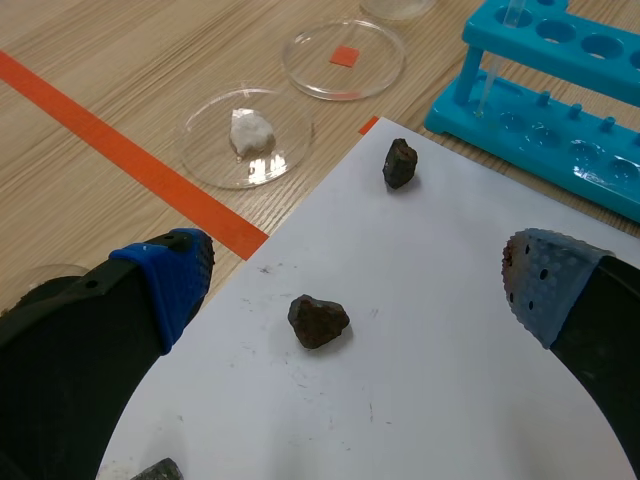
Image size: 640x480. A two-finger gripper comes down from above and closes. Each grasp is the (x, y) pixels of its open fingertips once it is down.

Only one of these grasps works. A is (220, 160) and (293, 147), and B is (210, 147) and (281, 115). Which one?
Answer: B

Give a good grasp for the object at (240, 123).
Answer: [[229, 116], [267, 155]]

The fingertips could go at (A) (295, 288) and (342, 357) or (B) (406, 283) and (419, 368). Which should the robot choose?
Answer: A

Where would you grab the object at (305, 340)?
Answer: [[269, 331], [368, 311]]

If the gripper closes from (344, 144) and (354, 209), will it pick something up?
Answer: No

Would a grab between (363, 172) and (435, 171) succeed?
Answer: Yes

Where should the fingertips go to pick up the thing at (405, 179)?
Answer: [[366, 176], [429, 164]]

